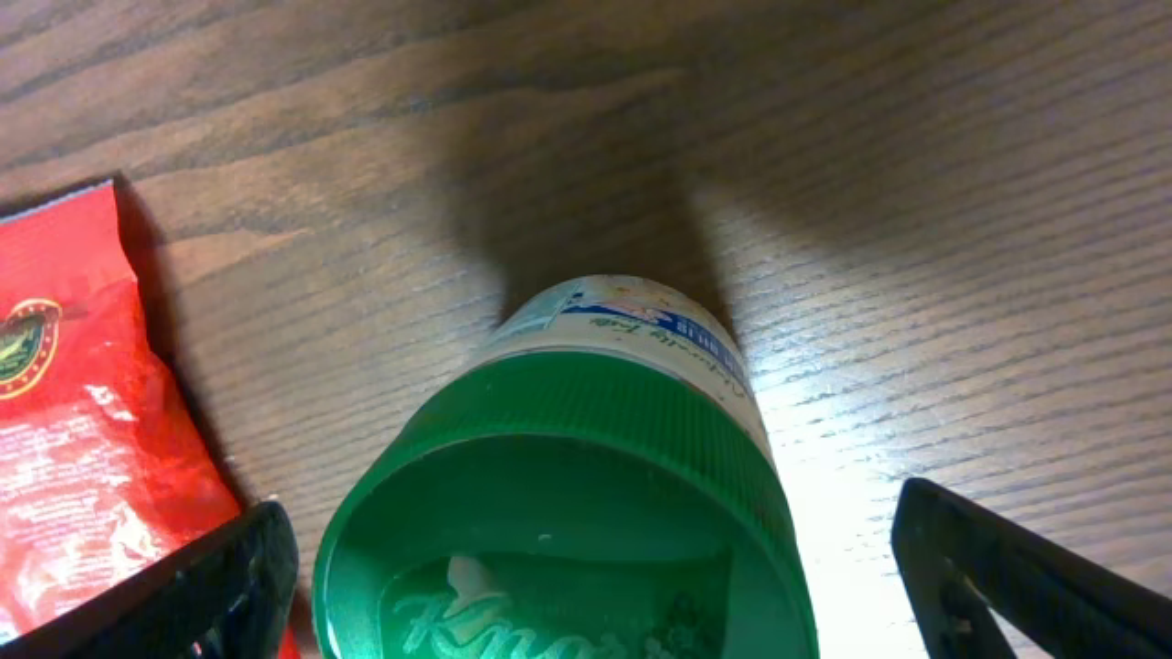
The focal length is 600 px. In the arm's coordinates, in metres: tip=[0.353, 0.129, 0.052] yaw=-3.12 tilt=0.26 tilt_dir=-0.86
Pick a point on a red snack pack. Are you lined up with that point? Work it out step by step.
Red snack pack: pixel (116, 493)
Where the gripper would land: (579, 544)
Gap right in the image ≈ -0.127 m
Gap up in the image ≈ -0.021 m, after correcting for the viewing angle (in raw pixels, the point is above the landing spot)
Image right, in the arm's axes = (cos(yaw), sin(yaw)) = (cos(-3.12), sin(-3.12)) = (-1.000, -0.022)
Image up, in the arm's axes = (-sin(yaw), cos(yaw)) = (0.022, -1.000)
Move = gap right × image right + gap up × image up = -0.127 × (-1.000, -0.022) + (-0.021) × (0.022, -1.000) = (0.127, 0.024) m
Target = tip + move = (0.353, 0.129) + (0.127, 0.024) = (0.480, 0.153) m
Length of the move = √(0.127² + 0.024²) = 0.129 m
Lined up (within 0.02 m)? 0.129 ≥ 0.02, so no
